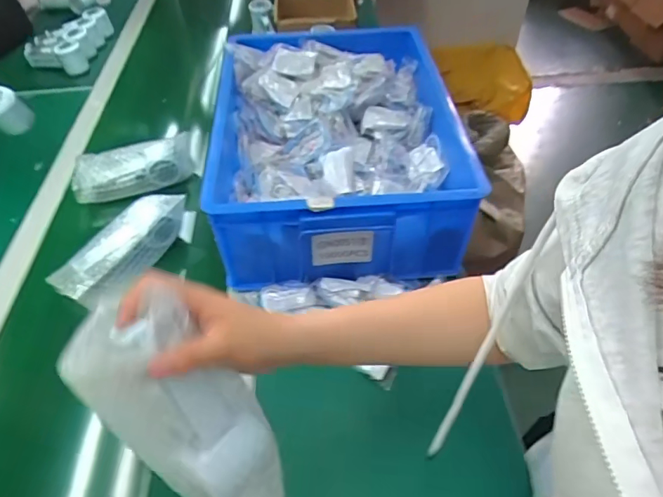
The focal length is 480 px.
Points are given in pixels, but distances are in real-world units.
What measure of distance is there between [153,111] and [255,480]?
47.09 inches

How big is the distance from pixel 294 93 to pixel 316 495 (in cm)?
56.8

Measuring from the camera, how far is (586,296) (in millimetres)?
232

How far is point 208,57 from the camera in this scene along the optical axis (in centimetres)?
170.4

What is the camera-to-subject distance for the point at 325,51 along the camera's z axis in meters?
0.800

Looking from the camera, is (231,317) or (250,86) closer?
(231,317)

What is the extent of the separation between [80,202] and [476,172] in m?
0.625

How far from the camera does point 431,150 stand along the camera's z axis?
704 mm

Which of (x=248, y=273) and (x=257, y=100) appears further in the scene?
(x=257, y=100)

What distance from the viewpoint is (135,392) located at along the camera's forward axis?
11.16 inches

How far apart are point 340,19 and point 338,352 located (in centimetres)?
100.8

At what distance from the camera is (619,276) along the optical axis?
0.695ft

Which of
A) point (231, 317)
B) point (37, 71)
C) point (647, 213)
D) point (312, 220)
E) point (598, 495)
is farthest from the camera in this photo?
point (37, 71)

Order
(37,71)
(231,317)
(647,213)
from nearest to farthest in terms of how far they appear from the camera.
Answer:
(647,213) < (231,317) < (37,71)

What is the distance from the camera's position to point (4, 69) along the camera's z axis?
110.4cm

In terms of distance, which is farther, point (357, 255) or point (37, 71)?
point (37, 71)

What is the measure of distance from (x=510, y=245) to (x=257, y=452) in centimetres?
100.0

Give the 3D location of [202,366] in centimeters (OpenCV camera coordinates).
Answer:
(-8.5, 7.8, 31.6)

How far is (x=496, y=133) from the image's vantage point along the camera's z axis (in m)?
1.286

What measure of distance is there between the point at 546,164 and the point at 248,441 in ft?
6.589

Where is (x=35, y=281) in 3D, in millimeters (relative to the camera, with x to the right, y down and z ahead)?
(-490, 54, 790)

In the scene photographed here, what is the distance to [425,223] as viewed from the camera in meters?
0.624

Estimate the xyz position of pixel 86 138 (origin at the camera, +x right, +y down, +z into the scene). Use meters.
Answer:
(-0.447, -0.201, 0.871)
